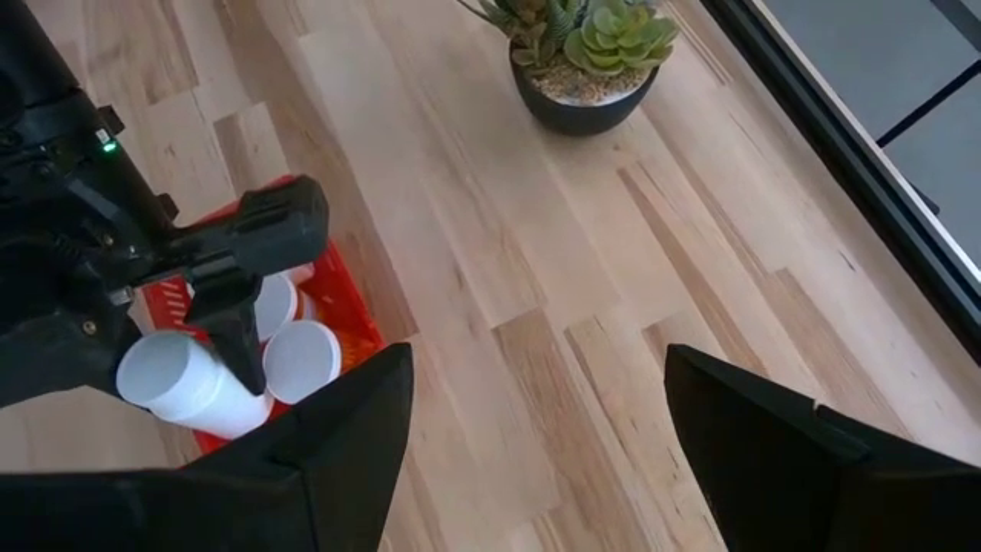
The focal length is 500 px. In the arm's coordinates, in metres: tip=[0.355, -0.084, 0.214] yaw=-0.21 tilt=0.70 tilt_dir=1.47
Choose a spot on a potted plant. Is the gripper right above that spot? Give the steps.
Potted plant: pixel (590, 45)
Where the gripper would land: (545, 422)
Offset right in the picture ≈ 0.034 m
Offset up in the picture ≈ 0.224 m
Picture right, in the arm's axes = (cos(yaw), sin(yaw)) = (cos(-0.21), sin(-0.21)) = (0.978, -0.208)
Picture up, in the arm's axes = (-sin(yaw), cos(yaw)) = (0.208, 0.978)
Move = offset right × picture right + offset up × picture up = 0.034 × (0.978, -0.208) + 0.224 × (0.208, 0.978) = (0.080, 0.212) m
Target = tip + move = (0.355, -0.084) + (0.080, 0.212) = (0.435, 0.128) m
Distance to move = √(0.080² + 0.212²) = 0.227 m
Lined up (within 0.02 m)? 0.227 ≥ 0.02, so no
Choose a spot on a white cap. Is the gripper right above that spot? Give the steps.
White cap: pixel (301, 358)
Where the gripper would land: (545, 422)
Offset right in the picture ≈ -0.131 m
Offset up in the picture ≈ 0.029 m
Picture right, in the arm's axes = (cos(yaw), sin(yaw)) = (cos(-0.21), sin(-0.21)) = (0.978, -0.208)
Picture up, in the arm's axes = (-sin(yaw), cos(yaw)) = (0.208, 0.978)
Move = offset right × picture right + offset up × picture up = -0.131 × (0.978, -0.208) + 0.029 × (0.208, 0.978) = (-0.122, 0.056) m
Target = tip + move = (0.355, -0.084) + (-0.122, 0.056) = (0.233, -0.028) m
Distance to move = √((-0.122)² + 0.056²) = 0.134 m
Lined up (within 0.02 m)? 0.134 ≥ 0.02, so no
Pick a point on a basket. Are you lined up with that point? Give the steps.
Basket: pixel (342, 313)
Where the gripper would land: (545, 422)
Offset right in the picture ≈ -0.126 m
Offset up in the picture ≈ 0.064 m
Picture right, in the arm's axes = (cos(yaw), sin(yaw)) = (cos(-0.21), sin(-0.21)) = (0.978, -0.208)
Picture up, in the arm's axes = (-sin(yaw), cos(yaw)) = (0.208, 0.978)
Move = offset right × picture right + offset up × picture up = -0.126 × (0.978, -0.208) + 0.064 × (0.208, 0.978) = (-0.110, 0.089) m
Target = tip + move = (0.355, -0.084) + (-0.110, 0.089) = (0.245, 0.005) m
Distance to move = √((-0.110)² + 0.089²) = 0.141 m
Lined up (within 0.02 m)? 0.141 ≥ 0.02, so no
